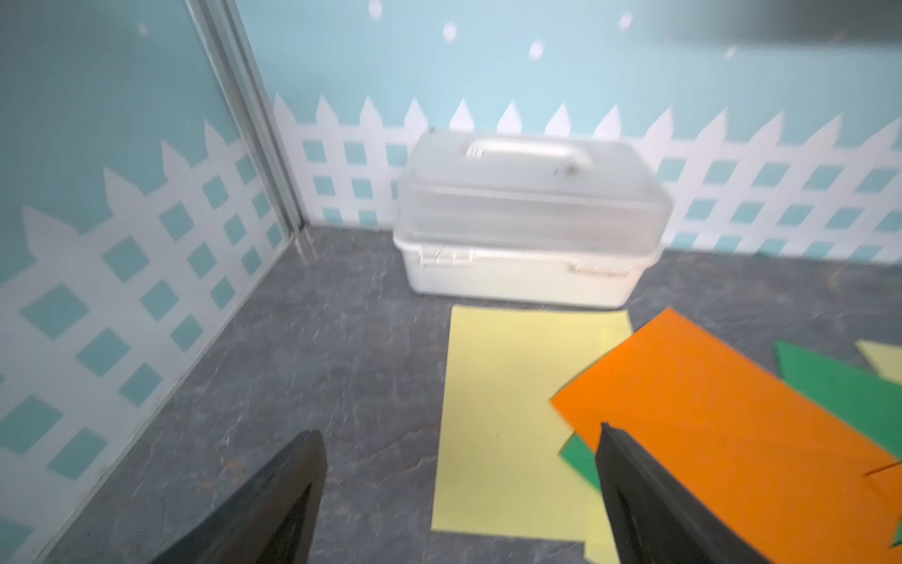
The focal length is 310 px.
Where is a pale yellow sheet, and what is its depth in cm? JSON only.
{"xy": [509, 488], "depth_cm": 22.9}
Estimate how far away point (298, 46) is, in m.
0.361
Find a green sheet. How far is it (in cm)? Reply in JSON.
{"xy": [806, 371], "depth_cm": 29.6}
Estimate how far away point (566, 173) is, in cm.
29.9
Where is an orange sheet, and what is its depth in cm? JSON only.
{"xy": [765, 457], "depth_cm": 24.3}
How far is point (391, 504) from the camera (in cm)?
22.3
